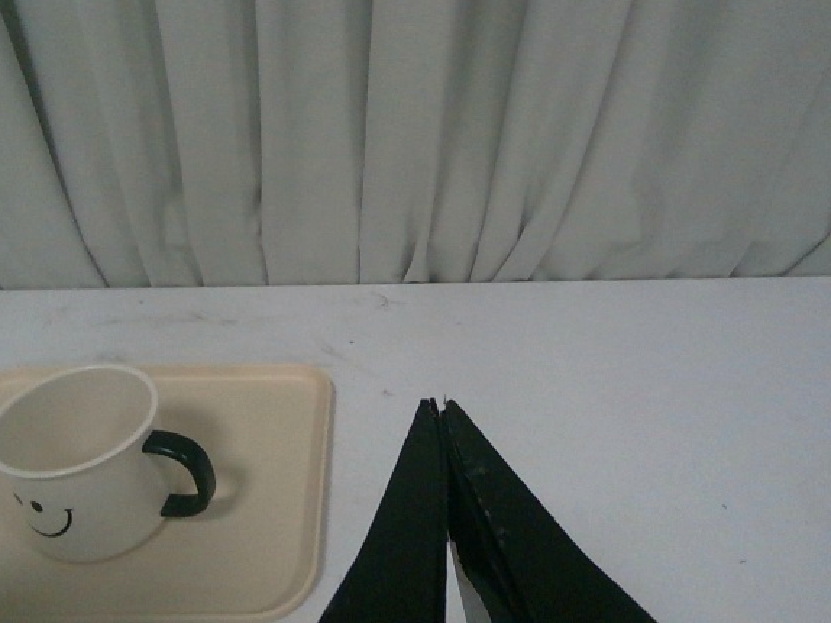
camera-to-mug distance = 15.0 inches
the mug width across = 3.3 inches
